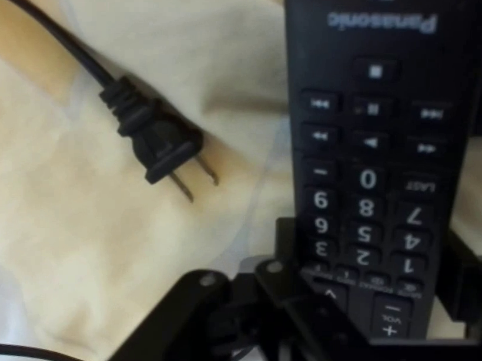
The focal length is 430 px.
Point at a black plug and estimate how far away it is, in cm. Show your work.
Pixel: (166, 141)
Opposite edges: (134, 152), (183, 123)
Apparent span = √((183 - 134)² + (152 - 123)²) = 57 px
Physical span ≈ 2.0 cm
Distance from the camera = focal length × physical span / apparent span = 430 × 2.0 / 57 = 15.1 cm
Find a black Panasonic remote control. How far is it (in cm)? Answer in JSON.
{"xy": [391, 41], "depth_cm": 9.9}
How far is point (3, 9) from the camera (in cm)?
13.9
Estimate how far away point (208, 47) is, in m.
0.139
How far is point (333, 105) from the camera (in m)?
0.113
